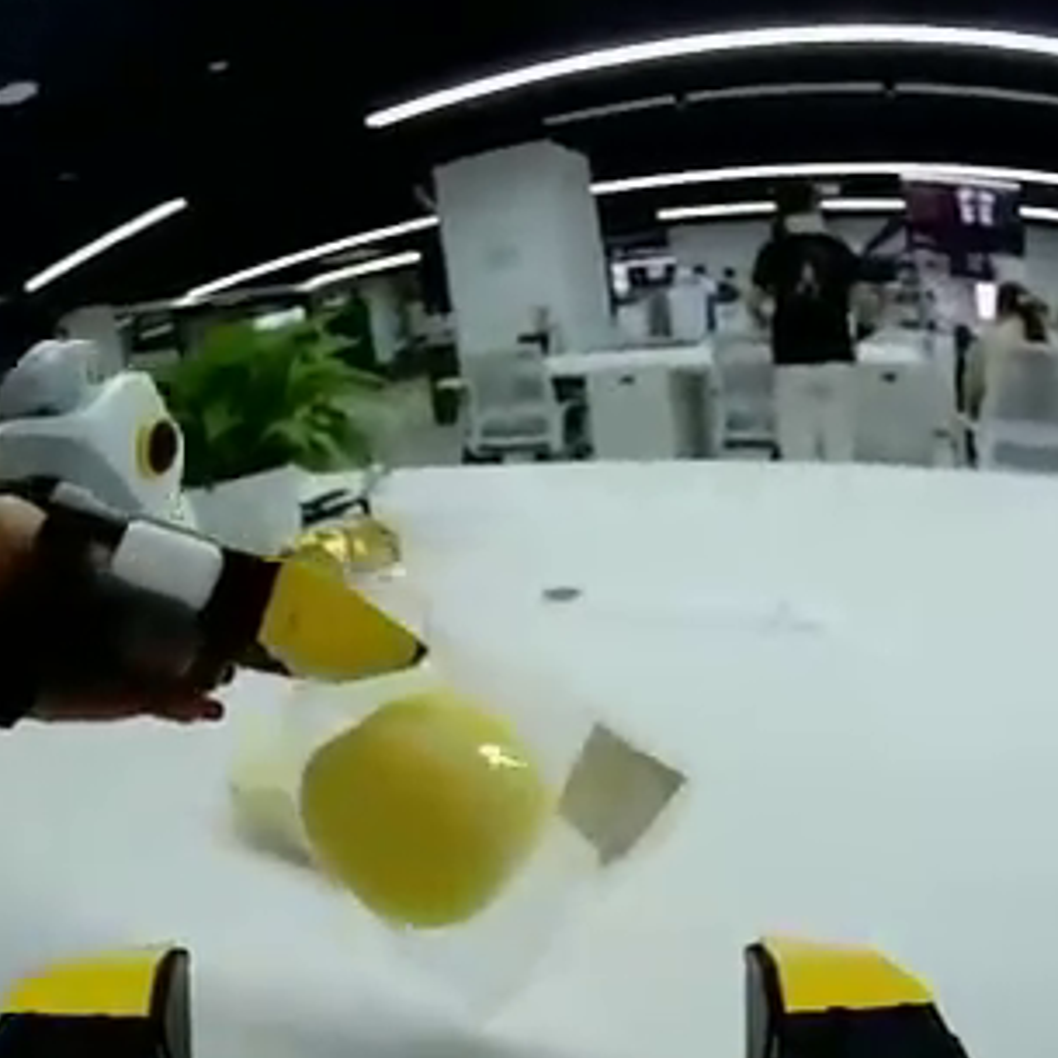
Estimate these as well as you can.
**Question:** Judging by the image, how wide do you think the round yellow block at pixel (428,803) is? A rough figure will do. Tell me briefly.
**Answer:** Looks like 3 in.

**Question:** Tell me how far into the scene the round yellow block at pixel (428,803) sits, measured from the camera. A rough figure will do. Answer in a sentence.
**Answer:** It's 8 in away.

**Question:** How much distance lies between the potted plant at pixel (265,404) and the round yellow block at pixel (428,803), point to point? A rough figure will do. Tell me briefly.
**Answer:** 30 in or so.

